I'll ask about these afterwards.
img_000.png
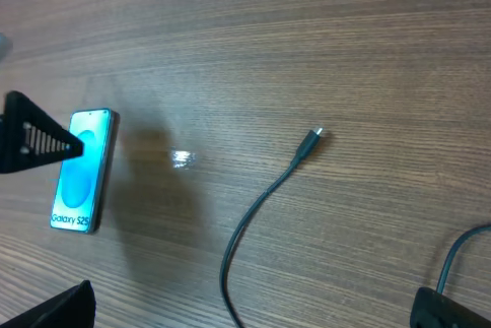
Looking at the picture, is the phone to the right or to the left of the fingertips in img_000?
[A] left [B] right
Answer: [A]
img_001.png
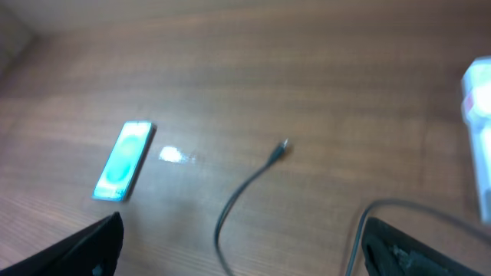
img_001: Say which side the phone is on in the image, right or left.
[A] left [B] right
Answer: [A]
